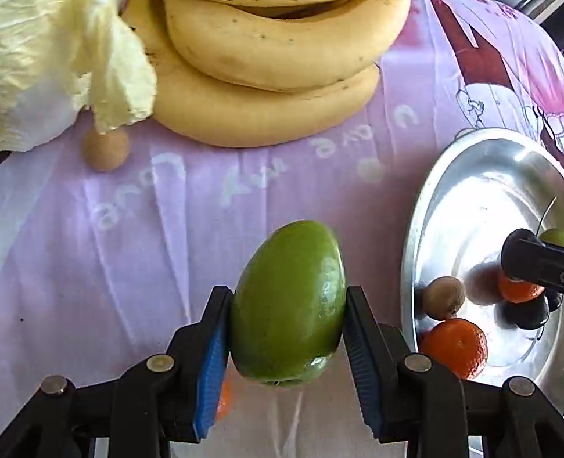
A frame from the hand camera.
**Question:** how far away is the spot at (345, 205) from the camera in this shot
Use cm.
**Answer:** Close to 20.9 cm.

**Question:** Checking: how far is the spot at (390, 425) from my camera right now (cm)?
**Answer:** 6.7 cm from the camera.

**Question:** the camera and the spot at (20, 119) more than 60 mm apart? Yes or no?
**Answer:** yes

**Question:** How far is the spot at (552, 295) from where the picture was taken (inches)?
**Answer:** Maybe 8.4 in.

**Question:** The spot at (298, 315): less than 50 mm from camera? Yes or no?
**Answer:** no

